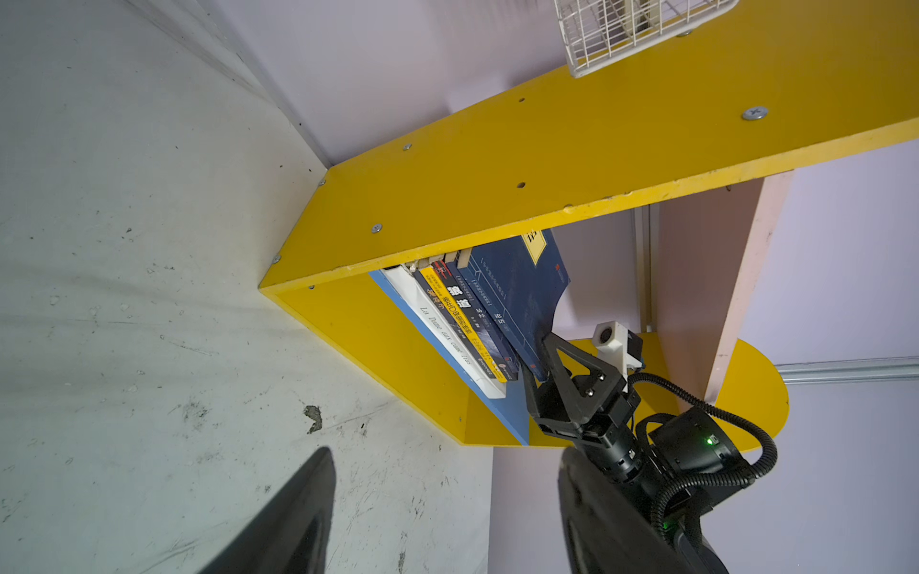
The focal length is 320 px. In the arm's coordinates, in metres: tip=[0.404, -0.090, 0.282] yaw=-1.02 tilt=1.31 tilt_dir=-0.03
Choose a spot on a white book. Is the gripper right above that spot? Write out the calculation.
White book: pixel (400, 278)
Where the gripper would land: (59, 468)
Error right in the picture ~ 0.106 m
Error up in the picture ~ 0.132 m
Picture right, in the arm's axes = (cos(yaw), sin(yaw)) = (cos(-1.02), sin(-1.02)) = (0.523, -0.852)
Picture up, in the arm's axes = (-sin(yaw), cos(yaw)) = (0.852, 0.523)
Move = error right * picture right + error up * picture up = 0.106 * (0.523, -0.852) + 0.132 * (0.852, 0.523) = (0.168, -0.021) m
New position = tip + move = (0.404, -0.090) + (0.168, -0.021) = (0.572, -0.111) m
Distance to move = sqrt(0.168**2 + (-0.021)**2) = 0.169 m
Lined up (within 0.02 m)? 0.169 >= 0.02, so no
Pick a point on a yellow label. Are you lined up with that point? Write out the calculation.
Yellow label: pixel (537, 244)
Where the gripper would land: (59, 468)
Error right in the picture ~ 0.221 m
Error up in the picture ~ 0.202 m
Picture right, in the arm's axes = (cos(yaw), sin(yaw)) = (cos(-1.02), sin(-1.02)) = (0.523, -0.852)
Picture up, in the arm's axes = (-sin(yaw), cos(yaw)) = (0.852, 0.523)
Move = error right * picture right + error up * picture up = 0.221 * (0.523, -0.852) + 0.202 * (0.852, 0.523) = (0.288, -0.083) m
New position = tip + move = (0.404, -0.090) + (0.288, -0.083) = (0.692, -0.173) m
Distance to move = sqrt(0.288**2 + (-0.083)**2) = 0.300 m
Lined up (within 0.02 m)? 0.300 >= 0.02, so no
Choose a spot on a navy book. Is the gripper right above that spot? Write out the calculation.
Navy book: pixel (515, 273)
Where the gripper would land: (59, 468)
Error right in the picture ~ 0.185 m
Error up in the picture ~ 0.155 m
Picture right, in the arm's axes = (cos(yaw), sin(yaw)) = (cos(-1.02), sin(-1.02)) = (0.523, -0.852)
Picture up, in the arm's axes = (-sin(yaw), cos(yaw)) = (0.852, 0.523)
Move = error right * picture right + error up * picture up = 0.185 * (0.523, -0.852) + 0.155 * (0.852, 0.523) = (0.229, -0.077) m
New position = tip + move = (0.404, -0.090) + (0.229, -0.077) = (0.633, -0.167) m
Distance to move = sqrt(0.229**2 + (-0.077)**2) = 0.242 m
Lined up (within 0.02 m)? 0.242 >= 0.02, so no
